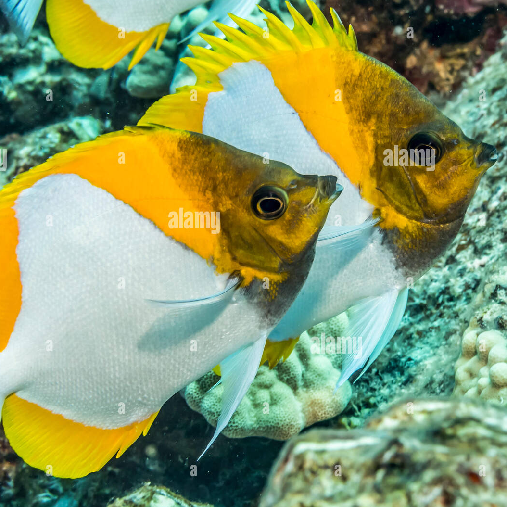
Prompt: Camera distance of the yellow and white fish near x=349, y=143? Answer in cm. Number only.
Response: 21.0

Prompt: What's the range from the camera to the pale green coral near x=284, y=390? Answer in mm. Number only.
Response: 309

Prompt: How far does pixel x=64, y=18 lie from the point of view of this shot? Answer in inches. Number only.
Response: 10.4

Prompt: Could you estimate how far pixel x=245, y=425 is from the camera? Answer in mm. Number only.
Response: 300

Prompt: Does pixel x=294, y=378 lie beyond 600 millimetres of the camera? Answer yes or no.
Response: no

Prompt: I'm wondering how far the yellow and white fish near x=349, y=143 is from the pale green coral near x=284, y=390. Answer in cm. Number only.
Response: 13.0

